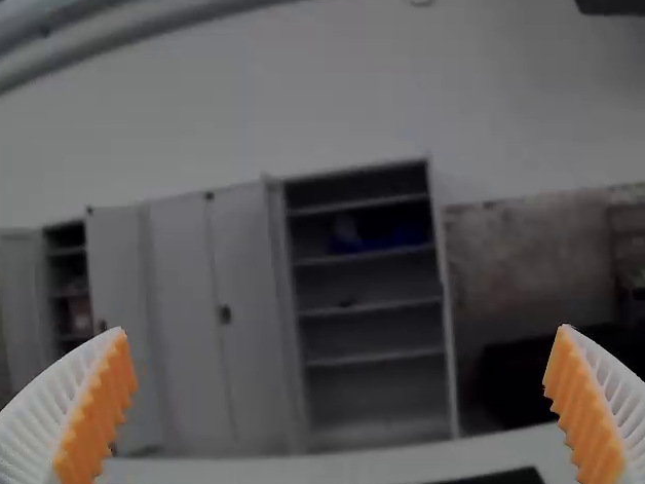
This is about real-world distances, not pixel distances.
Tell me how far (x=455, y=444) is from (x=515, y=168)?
3031 millimetres

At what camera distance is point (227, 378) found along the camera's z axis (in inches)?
146.18

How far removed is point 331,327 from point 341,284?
0.334m

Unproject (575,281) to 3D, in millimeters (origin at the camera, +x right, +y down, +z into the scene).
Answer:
(1859, 279, 3806)

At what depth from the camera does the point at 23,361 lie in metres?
3.621

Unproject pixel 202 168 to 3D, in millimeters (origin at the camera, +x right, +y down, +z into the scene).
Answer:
(-882, -546, 4089)

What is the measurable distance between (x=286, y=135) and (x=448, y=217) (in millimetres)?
1297

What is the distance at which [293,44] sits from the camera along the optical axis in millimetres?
4014

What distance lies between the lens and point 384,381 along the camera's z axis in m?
3.924

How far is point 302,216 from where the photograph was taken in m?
3.857

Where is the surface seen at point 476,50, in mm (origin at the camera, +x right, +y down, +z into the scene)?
(1114, -1403, 3805)

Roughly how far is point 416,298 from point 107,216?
217.7cm

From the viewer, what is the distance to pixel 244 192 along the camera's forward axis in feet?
12.205

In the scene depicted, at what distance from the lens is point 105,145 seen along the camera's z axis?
422.1 cm

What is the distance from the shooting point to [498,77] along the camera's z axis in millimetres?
3778

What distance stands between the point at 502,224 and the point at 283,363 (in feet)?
5.967

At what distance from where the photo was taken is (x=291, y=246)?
3818mm

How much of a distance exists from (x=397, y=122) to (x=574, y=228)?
151.0 centimetres
